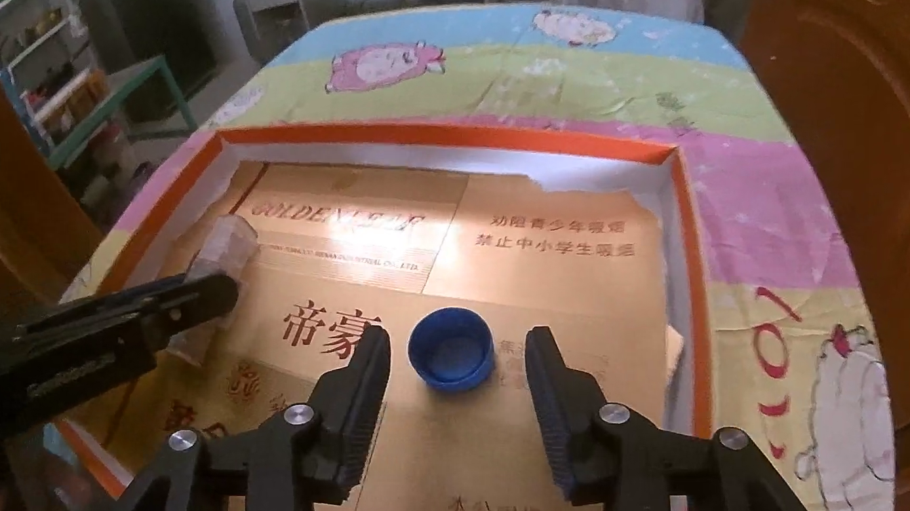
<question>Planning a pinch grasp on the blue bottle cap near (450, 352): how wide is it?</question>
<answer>0.031 m.</answer>
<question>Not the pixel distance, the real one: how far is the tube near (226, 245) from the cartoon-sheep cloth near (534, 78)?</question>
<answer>0.250 m.</answer>
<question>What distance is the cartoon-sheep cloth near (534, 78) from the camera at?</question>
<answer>0.302 m.</answer>
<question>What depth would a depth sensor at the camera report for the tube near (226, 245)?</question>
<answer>0.183 m.</answer>
